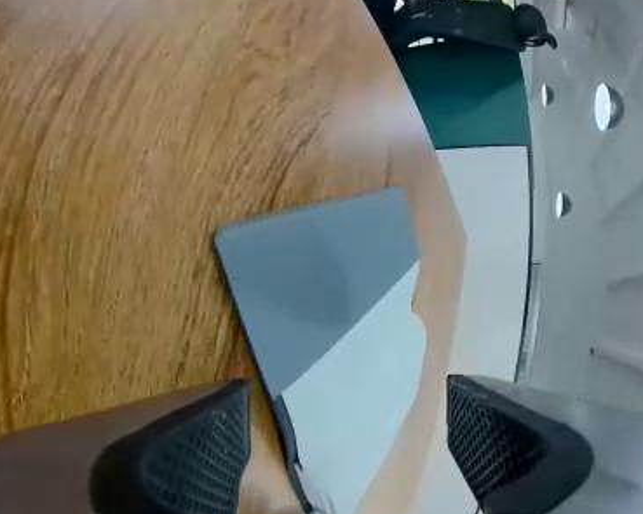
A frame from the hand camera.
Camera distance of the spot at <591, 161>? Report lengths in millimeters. Around 3944 millimeters.
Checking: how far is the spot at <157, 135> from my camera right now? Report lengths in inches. It's about 3.1 inches away.
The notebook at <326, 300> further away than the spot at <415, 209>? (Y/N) N
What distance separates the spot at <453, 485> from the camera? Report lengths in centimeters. About 68.5 centimeters from the camera.
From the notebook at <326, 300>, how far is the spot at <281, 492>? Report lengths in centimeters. Straight line: 13.6 centimeters.
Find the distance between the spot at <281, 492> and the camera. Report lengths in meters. Approximately 0.143 meters.
